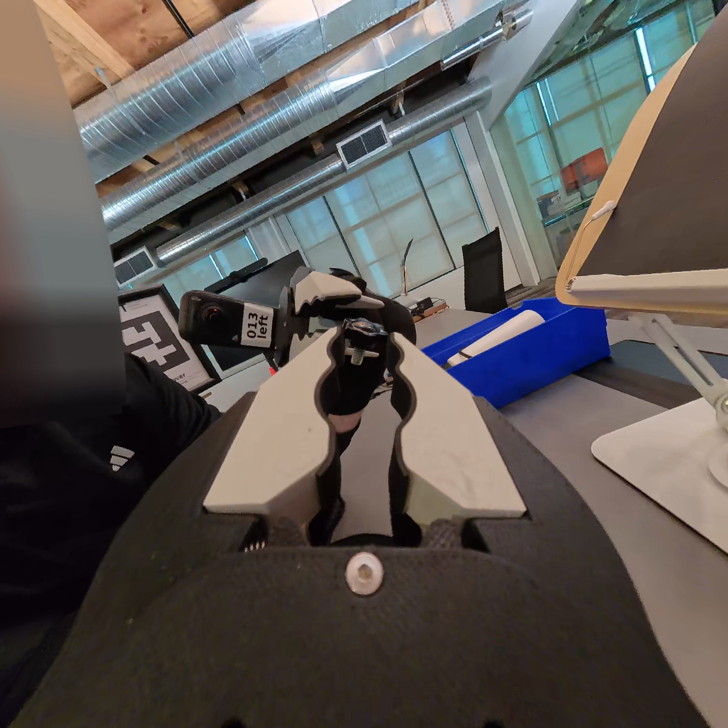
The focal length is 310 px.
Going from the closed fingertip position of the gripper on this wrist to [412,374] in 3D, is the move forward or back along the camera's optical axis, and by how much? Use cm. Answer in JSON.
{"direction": "back", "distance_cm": 5.0}

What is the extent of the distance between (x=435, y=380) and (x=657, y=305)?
217mm

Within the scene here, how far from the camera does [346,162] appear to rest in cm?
417.0

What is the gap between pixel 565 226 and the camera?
14.736 feet

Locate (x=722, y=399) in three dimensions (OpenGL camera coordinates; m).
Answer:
(0.321, -0.031, -0.273)

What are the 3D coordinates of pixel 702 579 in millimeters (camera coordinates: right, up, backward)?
(213, -136, -192)

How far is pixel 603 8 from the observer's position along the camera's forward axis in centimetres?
332.1

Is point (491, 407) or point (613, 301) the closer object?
point (491, 407)

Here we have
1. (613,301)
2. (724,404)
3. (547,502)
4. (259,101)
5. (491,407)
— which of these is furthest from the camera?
(259,101)

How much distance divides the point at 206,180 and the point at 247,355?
1994 mm

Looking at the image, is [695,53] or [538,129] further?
[538,129]

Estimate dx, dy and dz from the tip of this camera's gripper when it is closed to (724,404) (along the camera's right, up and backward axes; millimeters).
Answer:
(323, -51, -122)

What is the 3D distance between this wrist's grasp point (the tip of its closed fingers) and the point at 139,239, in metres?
5.76

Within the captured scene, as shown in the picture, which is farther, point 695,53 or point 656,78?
point 656,78

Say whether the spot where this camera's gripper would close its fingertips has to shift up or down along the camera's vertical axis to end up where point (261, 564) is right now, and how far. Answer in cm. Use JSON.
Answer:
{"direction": "down", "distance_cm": 4.8}

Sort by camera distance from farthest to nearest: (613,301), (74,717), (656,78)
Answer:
(656,78), (613,301), (74,717)

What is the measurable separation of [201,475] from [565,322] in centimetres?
53.0

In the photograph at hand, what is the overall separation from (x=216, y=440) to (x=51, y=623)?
0.32 metres

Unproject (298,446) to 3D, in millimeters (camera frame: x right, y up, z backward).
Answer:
(-16, -21, -77)

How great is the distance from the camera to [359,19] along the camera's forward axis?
2.30 m

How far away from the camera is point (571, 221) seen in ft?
14.53

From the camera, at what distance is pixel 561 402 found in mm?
437

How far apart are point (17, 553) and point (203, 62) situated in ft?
10.02

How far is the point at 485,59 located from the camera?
12.758 ft

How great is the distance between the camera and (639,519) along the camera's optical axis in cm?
24.3

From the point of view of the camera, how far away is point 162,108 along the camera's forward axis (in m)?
2.27

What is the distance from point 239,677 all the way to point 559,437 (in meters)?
0.42
